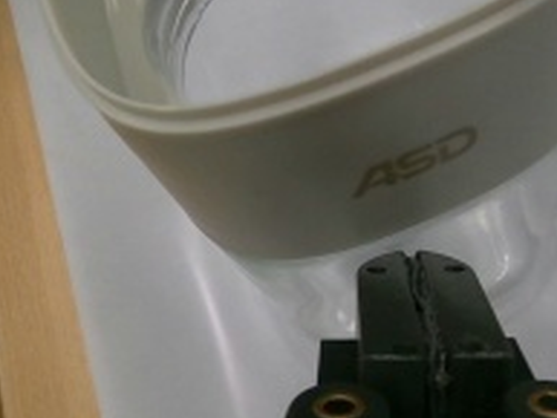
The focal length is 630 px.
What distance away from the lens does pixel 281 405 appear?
16.2 centimetres

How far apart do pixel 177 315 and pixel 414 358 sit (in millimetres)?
116

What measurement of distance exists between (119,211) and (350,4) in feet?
0.329

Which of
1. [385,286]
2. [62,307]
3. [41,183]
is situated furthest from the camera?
[41,183]

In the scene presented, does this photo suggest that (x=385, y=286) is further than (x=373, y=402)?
Yes

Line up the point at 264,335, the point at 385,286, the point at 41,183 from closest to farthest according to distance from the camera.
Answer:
the point at 385,286 → the point at 264,335 → the point at 41,183

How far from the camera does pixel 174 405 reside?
170 mm

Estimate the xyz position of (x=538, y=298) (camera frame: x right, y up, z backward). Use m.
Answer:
(0.067, -0.023, -0.154)

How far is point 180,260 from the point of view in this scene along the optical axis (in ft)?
0.618

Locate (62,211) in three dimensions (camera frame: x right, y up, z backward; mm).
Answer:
(-66, -1, -205)

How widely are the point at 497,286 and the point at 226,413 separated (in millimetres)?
79

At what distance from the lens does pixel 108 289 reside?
0.190 meters

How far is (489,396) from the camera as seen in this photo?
0.237 feet

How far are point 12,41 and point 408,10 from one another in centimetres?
14.9

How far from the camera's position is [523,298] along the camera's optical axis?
0.509 ft

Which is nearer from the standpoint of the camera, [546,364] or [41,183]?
[546,364]

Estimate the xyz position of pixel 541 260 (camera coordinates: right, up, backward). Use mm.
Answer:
(69, -14, -158)

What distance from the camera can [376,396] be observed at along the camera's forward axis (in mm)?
70

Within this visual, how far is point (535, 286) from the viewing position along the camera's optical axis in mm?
156

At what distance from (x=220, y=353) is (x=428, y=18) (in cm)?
12.2

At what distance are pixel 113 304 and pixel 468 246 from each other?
0.103 m

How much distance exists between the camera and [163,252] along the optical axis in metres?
0.191

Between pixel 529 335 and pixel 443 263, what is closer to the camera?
pixel 443 263
